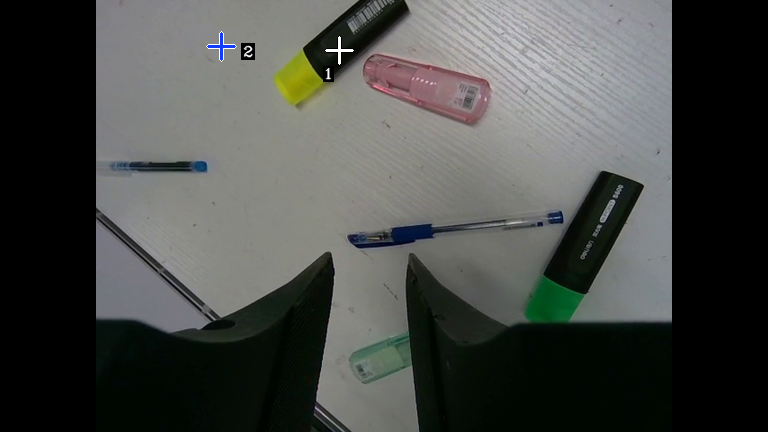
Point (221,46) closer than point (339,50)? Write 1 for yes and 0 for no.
0
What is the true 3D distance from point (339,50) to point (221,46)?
11.2 cm
